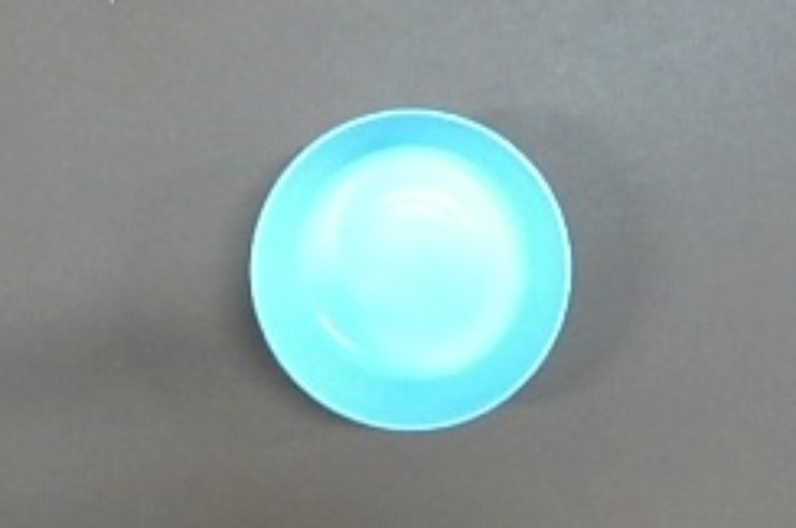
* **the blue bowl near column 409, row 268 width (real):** 12.5 centimetres
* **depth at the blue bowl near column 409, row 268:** 51.2 centimetres
